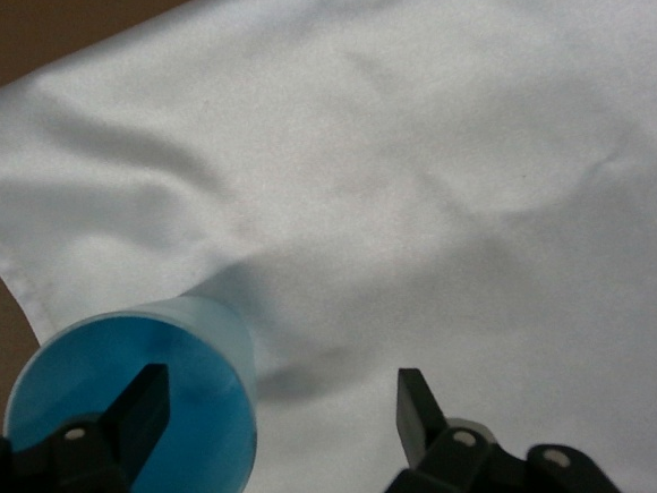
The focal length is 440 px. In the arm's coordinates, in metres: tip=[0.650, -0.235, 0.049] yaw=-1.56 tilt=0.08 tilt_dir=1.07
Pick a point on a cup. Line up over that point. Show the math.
Cup: pixel (199, 363)
Spot straight below the gripper: (296, 348)
Offset right in the image ~ -0.047 m
Offset up in the image ~ -0.007 m
Image right, in the arm's axes = (cos(yaw), sin(yaw)) = (cos(-1.56), sin(-1.56)) = (0.011, -1.000)
Image up, in the arm's axes = (-sin(yaw), cos(yaw)) = (1.000, 0.011)
Move = offset right * image right + offset up * image up = -0.047 * (0.011, -1.000) + (-0.007) * (1.000, 0.011) = (-0.008, 0.047) m
New position = tip + move = (0.650, -0.235) + (-0.008, 0.047) = (0.642, -0.188) m
Distance to move = sqrt((-0.008)**2 + 0.047**2) = 0.048 m
Lined up before moving (within 0.02 m)? 0.048 >= 0.02, so no
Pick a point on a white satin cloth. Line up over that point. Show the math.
White satin cloth: pixel (420, 153)
Spot straight below the gripper: (296, 348)
Offset right in the image ~ 0.060 m
Offset up in the image ~ 0.092 m
Image right, in the arm's axes = (cos(yaw), sin(yaw)) = (cos(-1.56), sin(-1.56)) = (0.011, -1.000)
Image up, in the arm's axes = (-sin(yaw), cos(yaw)) = (1.000, 0.011)
Move = offset right * image right + offset up * image up = 0.060 * (0.011, -1.000) + 0.092 * (1.000, 0.011) = (0.093, -0.059) m
New position = tip + move = (0.650, -0.235) + (0.093, -0.059) = (0.743, -0.294) m
Distance to move = sqrt(0.093**2 + (-0.059)**2) = 0.110 m
Lined up before moving (within 0.02 m)? 0.110 >= 0.02, so no
